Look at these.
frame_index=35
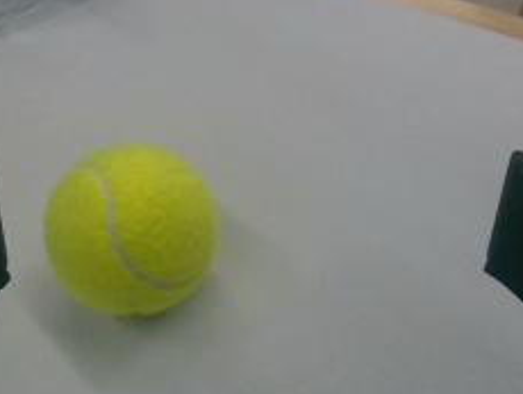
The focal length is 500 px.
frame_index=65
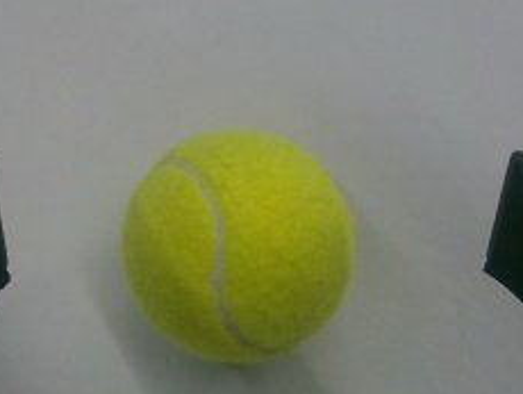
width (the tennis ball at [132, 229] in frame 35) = 6.2 cm
